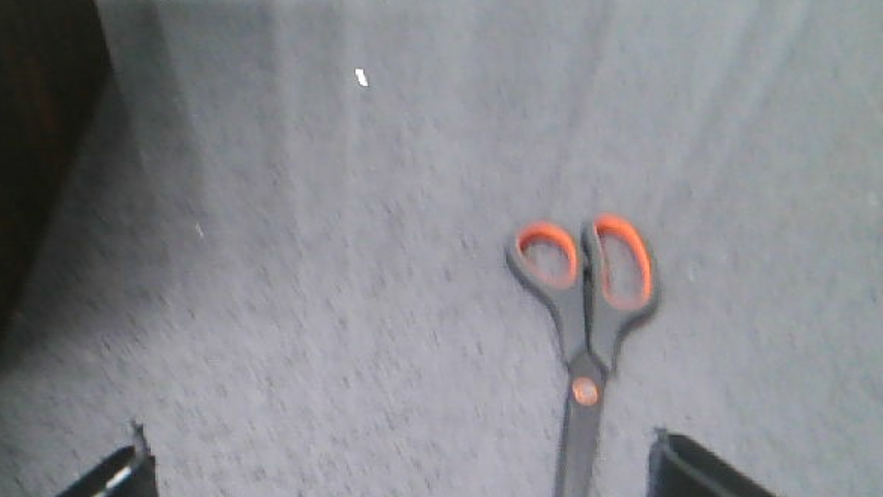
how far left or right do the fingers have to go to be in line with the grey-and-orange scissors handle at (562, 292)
Right by 8.2 centimetres.
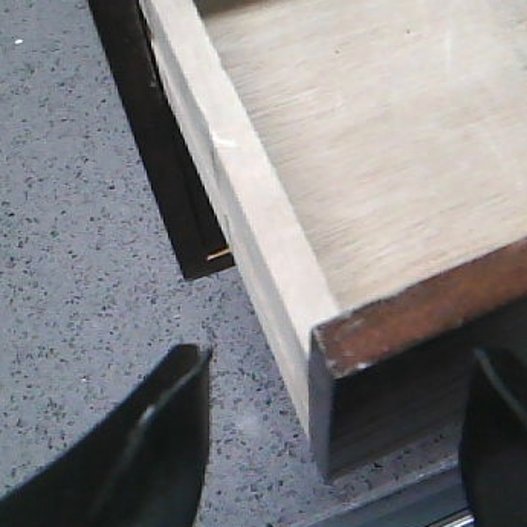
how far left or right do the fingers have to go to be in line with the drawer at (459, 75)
Right by 4.0 centimetres.
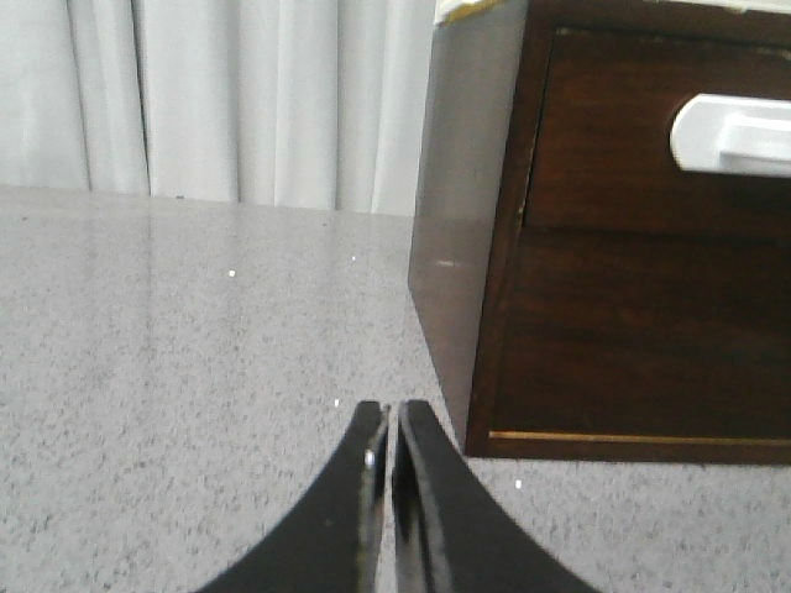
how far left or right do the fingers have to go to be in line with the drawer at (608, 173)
Right by 9.3 centimetres.
